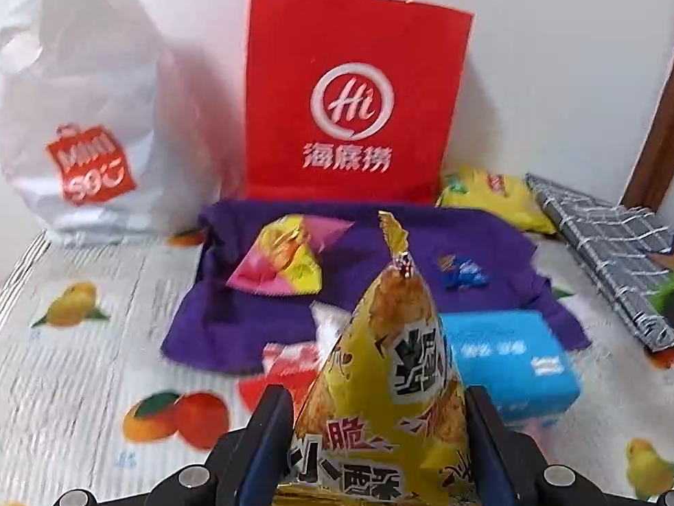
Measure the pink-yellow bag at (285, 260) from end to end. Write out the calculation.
True size ≈ 7.6 cm
Opposite edges: (269, 295), (306, 216)
Apparent size = √((306 - 269)² + (295 - 216)²) = 87 px
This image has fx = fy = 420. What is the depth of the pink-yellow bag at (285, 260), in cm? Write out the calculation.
Distance from the camera = focal length × true size / apparent size = 420 × 7.6 / 87 = 36.7 cm
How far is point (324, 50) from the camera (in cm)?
37.3
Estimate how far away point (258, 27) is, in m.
0.34
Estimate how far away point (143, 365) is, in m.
0.30
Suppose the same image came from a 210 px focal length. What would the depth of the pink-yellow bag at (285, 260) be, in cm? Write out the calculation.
Distance from the camera = focal length × true size / apparent size = 210 × 7.6 / 87 = 18.3 cm
